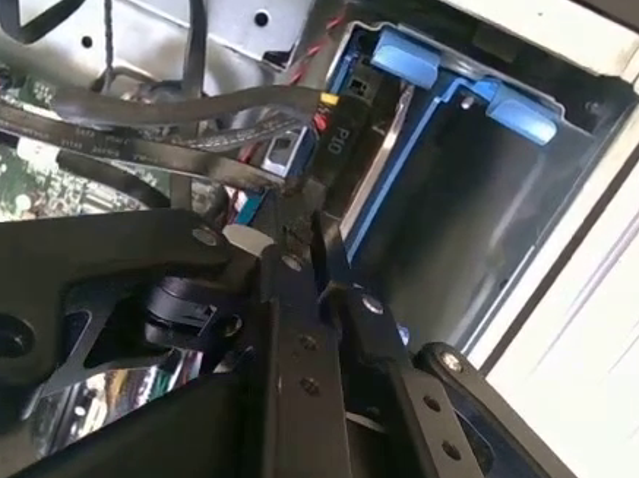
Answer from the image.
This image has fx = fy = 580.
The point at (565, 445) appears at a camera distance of 37.3 cm.
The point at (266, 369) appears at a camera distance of 8.4 cm.
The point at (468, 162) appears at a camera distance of 23.6 cm.
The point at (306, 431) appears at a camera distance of 7.5 cm.
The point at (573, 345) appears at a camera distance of 35.0 cm.
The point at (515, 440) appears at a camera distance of 10.1 cm.
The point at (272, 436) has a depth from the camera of 7.1 cm.
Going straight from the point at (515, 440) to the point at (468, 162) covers 15.2 cm.
